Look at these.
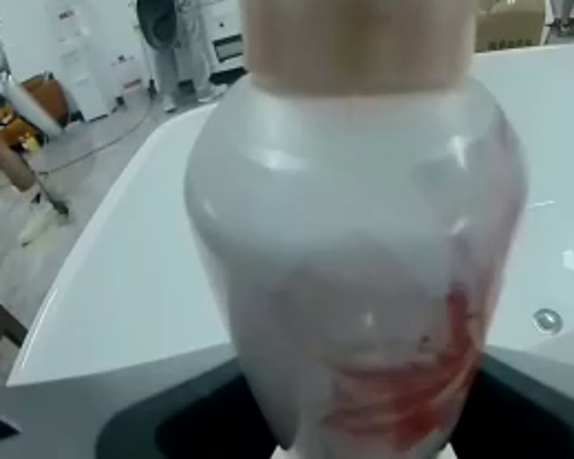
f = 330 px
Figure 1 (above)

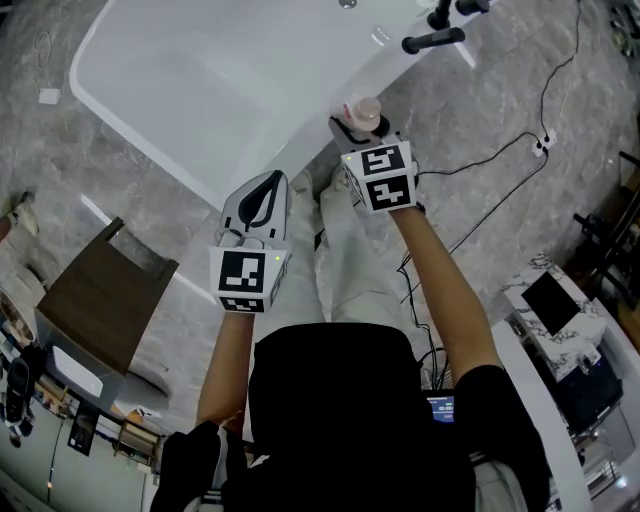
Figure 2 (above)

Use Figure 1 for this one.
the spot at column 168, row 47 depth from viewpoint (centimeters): 259
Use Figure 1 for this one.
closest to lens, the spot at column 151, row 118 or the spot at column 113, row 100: spot at column 151, row 118
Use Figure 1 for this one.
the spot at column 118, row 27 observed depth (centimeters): 312
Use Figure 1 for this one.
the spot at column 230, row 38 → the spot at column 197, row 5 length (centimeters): 41
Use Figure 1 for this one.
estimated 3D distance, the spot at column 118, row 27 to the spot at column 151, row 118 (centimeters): 127
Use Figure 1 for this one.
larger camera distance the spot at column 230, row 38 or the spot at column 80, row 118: spot at column 80, row 118
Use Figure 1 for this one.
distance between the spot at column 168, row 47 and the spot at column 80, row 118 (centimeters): 172
